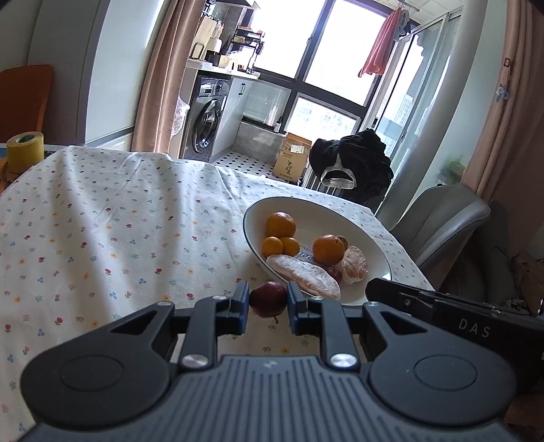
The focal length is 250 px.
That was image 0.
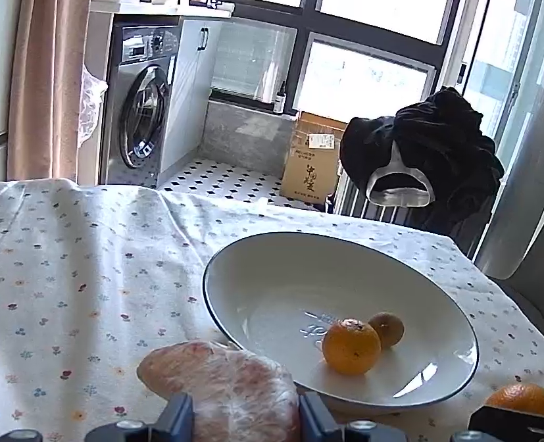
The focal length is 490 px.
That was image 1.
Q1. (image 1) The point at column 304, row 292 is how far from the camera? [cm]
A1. 40.1

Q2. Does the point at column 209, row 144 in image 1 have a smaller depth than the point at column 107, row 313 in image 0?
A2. No.

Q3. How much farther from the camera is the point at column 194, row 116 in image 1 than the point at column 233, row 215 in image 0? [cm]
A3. 231.9

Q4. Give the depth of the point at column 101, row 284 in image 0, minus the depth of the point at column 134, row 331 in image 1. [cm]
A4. -14.0

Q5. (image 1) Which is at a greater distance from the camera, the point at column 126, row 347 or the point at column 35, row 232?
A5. point at column 35, row 232

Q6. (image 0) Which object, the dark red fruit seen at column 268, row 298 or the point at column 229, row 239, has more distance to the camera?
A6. point at column 229, row 239

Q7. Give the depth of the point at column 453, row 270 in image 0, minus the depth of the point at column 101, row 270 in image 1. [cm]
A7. 75.8

